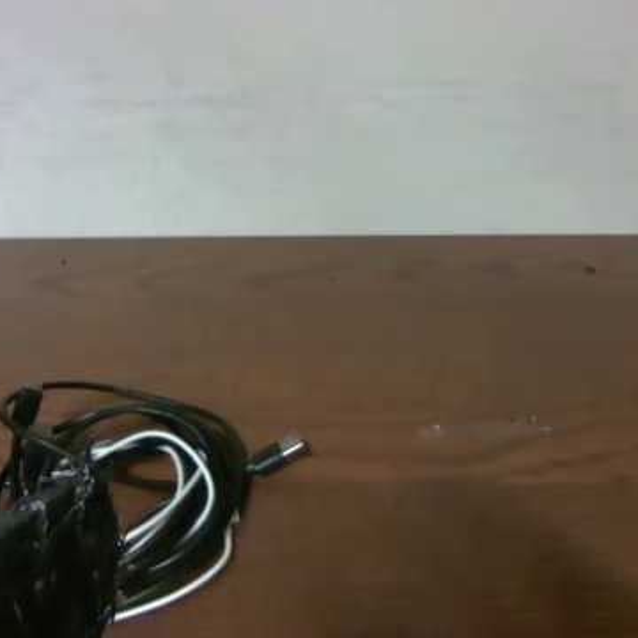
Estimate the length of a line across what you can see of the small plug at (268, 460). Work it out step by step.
Real size ≈ 3.5 cm
Opposite edges: (247, 472), (303, 441)
Size in pixels = √((303 − 247)² + (472 − 441)²) = 64 px
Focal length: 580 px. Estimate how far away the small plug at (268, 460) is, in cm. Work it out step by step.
Depth = focal length × real size ÷ size in pixels = 580 × 3.5 ÷ 64 = 31.7 cm
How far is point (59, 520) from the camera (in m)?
0.083
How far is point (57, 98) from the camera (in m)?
0.541
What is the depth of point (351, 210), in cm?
59.6
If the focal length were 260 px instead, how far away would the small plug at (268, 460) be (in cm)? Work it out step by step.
Depth = focal length × real size ÷ size in pixels = 260 × 3.5 ÷ 64 = 14.2 cm
